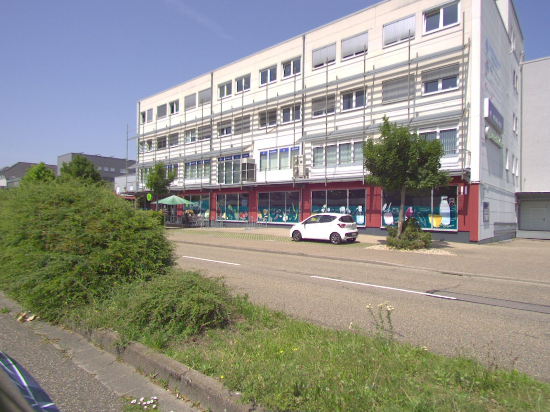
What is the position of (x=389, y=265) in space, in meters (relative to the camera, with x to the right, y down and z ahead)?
(3.68, 1.86, 10.84)

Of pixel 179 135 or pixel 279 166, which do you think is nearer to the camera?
pixel 279 166

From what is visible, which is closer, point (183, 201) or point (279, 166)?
point (279, 166)

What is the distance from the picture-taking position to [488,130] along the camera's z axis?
18.0 metres

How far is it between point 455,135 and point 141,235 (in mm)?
17273

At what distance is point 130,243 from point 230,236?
16.0m

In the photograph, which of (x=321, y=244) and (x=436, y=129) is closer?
(x=321, y=244)

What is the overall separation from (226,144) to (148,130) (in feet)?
47.3

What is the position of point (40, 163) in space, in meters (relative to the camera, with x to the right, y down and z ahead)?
(-31.83, -5.57, 48.25)

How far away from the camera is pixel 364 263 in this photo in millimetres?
11395

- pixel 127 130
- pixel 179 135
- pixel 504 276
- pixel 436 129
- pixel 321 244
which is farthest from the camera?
pixel 127 130

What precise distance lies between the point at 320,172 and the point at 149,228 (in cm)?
1893

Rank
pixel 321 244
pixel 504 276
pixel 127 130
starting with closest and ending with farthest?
pixel 504 276 < pixel 321 244 < pixel 127 130

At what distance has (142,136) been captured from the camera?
135 feet

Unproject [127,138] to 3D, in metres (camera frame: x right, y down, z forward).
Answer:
(-17.31, -7.74, 41.09)

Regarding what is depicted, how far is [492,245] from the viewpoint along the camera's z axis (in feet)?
56.9

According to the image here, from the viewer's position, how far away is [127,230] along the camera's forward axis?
562 centimetres

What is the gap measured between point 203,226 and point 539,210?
28119mm

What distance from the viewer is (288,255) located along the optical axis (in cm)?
1359

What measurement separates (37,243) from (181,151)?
103 ft

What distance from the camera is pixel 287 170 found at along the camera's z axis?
25.8 m

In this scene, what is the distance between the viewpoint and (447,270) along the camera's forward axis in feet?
32.2

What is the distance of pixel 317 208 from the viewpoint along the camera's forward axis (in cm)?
2395
